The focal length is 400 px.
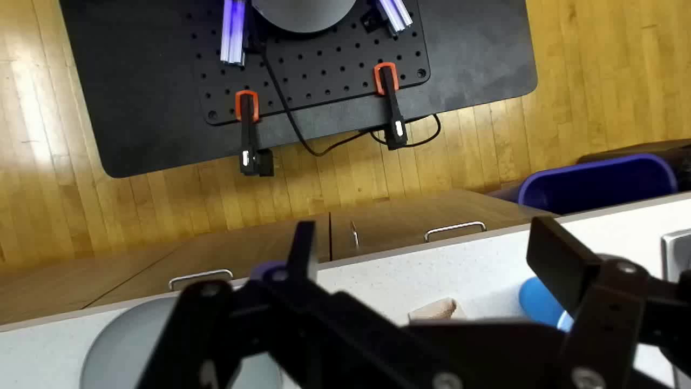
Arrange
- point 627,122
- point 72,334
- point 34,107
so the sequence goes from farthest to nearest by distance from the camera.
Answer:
1. point 627,122
2. point 34,107
3. point 72,334

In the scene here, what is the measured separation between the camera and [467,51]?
0.538m

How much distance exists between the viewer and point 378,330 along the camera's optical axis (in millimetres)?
86

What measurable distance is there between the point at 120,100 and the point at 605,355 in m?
0.578

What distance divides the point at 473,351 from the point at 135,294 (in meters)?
0.627

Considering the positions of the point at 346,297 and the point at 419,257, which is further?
the point at 419,257

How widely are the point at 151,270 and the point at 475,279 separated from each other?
613 mm

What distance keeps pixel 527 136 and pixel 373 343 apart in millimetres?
1403

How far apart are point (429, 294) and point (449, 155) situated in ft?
2.781

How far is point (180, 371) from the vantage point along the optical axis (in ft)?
0.268

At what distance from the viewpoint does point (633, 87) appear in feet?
4.400

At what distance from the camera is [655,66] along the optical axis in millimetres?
1339

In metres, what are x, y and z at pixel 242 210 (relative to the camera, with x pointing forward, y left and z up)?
(1.274, 0.341, -0.053)

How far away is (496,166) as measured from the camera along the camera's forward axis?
1.336 m

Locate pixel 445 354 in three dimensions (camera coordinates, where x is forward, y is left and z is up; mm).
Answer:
(77, -19, -31)

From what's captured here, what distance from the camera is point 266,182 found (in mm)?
1281

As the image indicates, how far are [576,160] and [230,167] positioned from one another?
3.814 feet

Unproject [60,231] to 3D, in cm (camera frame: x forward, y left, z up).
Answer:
(122.3, 88.7, -11.4)

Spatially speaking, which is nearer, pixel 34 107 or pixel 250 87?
pixel 250 87

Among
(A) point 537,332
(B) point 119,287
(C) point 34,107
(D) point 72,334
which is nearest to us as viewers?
(A) point 537,332

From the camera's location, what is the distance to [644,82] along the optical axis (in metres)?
1.342

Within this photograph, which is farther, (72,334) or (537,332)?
(72,334)

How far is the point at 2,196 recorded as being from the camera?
1206mm
